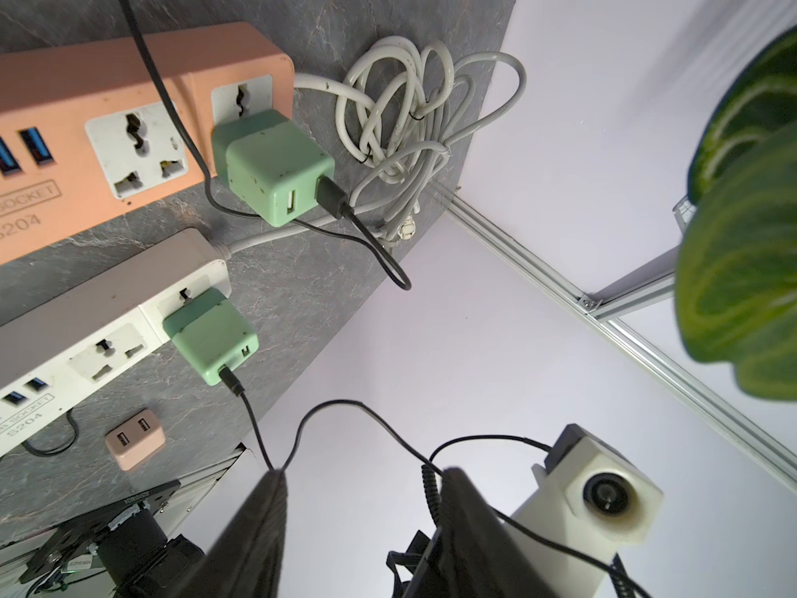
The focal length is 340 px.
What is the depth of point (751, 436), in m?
0.641
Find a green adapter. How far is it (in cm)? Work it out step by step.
Pixel: (271, 163)
Endpoints: (239, 196), (299, 129)
Apparent size = sqrt((299 - 239)^2 + (196 - 129)^2) = 90 px
Real size ≈ 4.3 cm
Depth = focal length * real size / apparent size = 340 * 4.3 / 90 = 16.2 cm
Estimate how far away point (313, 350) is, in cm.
66.0
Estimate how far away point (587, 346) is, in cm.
73.7
